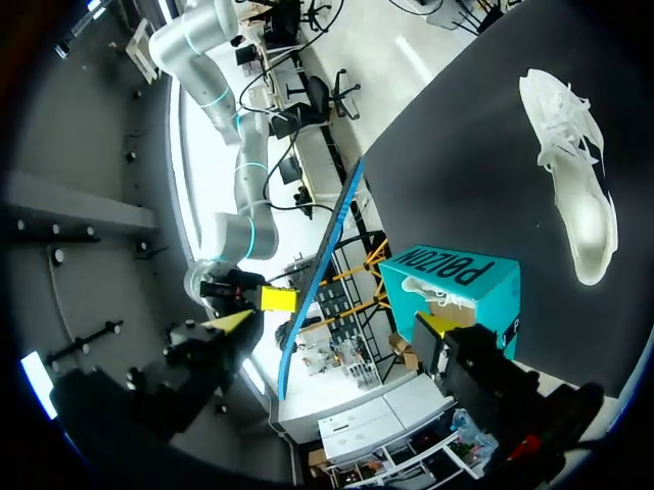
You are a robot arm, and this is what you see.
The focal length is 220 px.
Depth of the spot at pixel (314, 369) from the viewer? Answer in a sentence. From where the picture was taken, the spot at pixel (314, 369) is about 315 centimeters away.
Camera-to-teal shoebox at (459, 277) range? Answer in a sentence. The teal shoebox at (459, 277) is at a depth of 37 centimeters.
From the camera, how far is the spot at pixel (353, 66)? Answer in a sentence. Judging by eye, the spot at pixel (353, 66) is 175 centimeters from the camera.
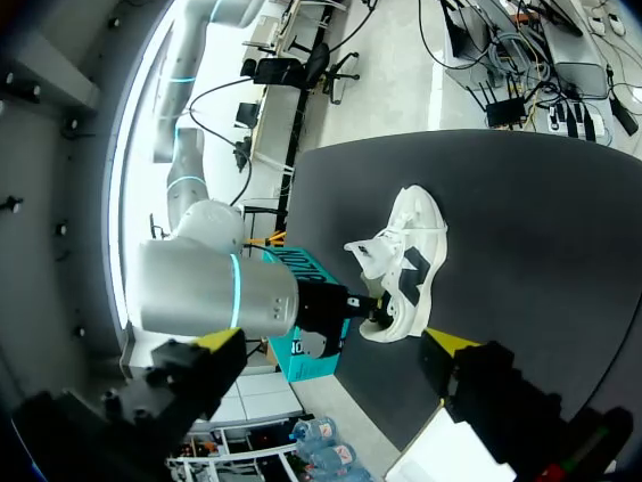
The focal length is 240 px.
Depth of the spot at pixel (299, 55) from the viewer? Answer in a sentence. From where the picture was taken, the spot at pixel (299, 55) is about 231 centimeters away.
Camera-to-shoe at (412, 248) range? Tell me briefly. The shoe at (412, 248) is at a depth of 37 centimeters.
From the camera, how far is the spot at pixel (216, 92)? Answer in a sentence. Judging by eye, the spot at pixel (216, 92) is 254 centimeters from the camera.
